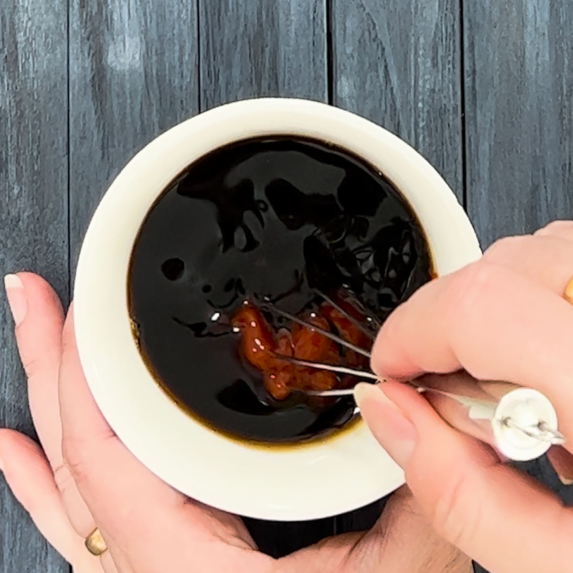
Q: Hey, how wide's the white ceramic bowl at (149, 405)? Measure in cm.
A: I'd say 10.5cm.
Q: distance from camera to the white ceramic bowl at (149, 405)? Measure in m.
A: Depth: 0.345m.
